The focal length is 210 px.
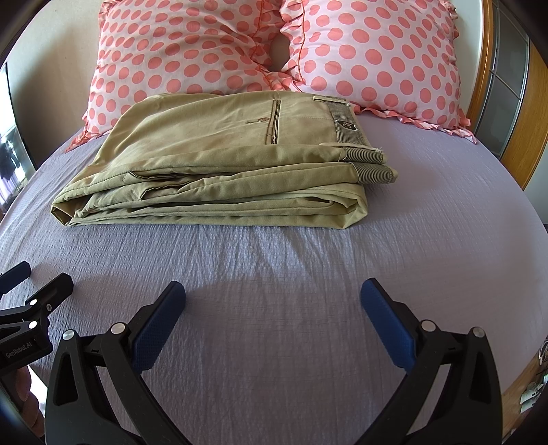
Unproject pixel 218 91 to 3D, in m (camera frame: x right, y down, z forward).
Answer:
(-0.097, -0.229, 0.310)

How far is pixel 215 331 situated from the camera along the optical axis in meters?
0.10

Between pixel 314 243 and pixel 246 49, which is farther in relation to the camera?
pixel 246 49

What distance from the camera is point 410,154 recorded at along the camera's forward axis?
22.1 cm

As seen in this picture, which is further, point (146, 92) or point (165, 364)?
point (146, 92)

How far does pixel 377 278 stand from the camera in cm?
11.7

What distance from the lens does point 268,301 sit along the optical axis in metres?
0.11

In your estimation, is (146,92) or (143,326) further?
(146,92)

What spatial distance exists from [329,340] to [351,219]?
8.3 cm

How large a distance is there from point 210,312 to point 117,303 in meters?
0.07

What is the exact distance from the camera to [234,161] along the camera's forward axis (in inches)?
5.24

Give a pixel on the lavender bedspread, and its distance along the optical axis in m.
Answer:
[274, 291], 0.114 m

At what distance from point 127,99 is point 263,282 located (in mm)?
418

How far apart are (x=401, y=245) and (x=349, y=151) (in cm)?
7.8

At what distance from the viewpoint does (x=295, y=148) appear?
0.455 feet

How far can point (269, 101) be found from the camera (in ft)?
0.82

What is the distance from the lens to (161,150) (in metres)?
0.17

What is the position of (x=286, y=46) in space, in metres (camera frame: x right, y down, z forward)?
(0.029, -0.394, 0.351)
